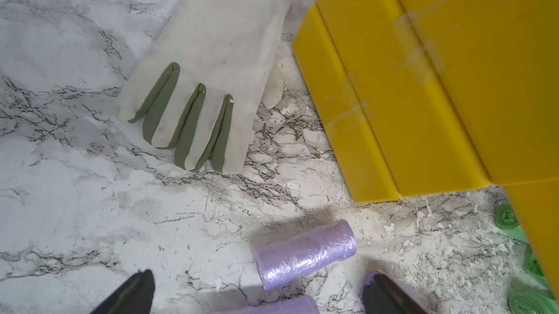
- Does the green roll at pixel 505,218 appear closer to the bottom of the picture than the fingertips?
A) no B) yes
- A
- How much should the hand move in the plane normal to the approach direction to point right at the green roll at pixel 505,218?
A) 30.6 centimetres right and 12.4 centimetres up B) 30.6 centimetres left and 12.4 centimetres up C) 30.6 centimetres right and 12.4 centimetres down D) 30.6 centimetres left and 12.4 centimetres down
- C
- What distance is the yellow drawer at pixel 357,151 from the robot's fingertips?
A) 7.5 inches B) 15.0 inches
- A
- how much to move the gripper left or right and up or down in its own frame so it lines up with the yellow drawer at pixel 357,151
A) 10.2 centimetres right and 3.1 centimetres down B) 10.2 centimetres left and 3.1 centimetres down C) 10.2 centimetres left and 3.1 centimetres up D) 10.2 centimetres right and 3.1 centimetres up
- A
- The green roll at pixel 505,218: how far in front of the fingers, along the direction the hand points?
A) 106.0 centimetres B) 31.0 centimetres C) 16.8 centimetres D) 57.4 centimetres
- C
